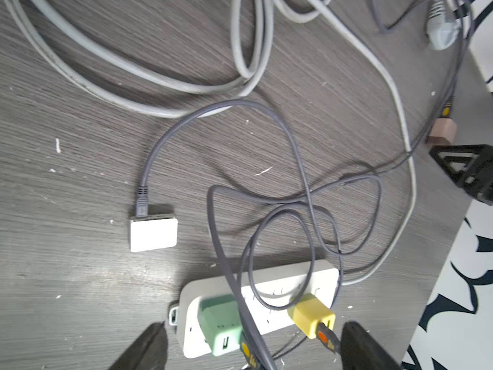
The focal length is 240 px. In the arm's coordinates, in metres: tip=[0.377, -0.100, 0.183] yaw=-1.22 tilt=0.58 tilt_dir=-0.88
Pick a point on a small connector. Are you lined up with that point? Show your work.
Small connector: pixel (309, 312)
Going straight down, the gripper lands at: (160, 218)
Offset right in the picture ≈ 0.154 m
Offset up in the picture ≈ -0.133 m
Picture right, in the arm's axes = (cos(yaw), sin(yaw)) = (cos(-1.22), sin(-1.22)) = (0.344, -0.939)
Picture up, in the arm's axes = (-sin(yaw), cos(yaw)) = (0.939, 0.344)
Move = offset right × picture right + offset up × picture up = 0.154 × (0.344, -0.939) + (-0.133) × (0.939, 0.344) = (-0.072, -0.190) m
Goal = tip + move = (0.377, -0.100) + (-0.072, -0.190) = (0.305, -0.290) m
Length of the move = √((-0.072)² + (-0.190)²) = 0.203 m
Lined up (within 0.02 m)? 0.203 ≥ 0.02, so no
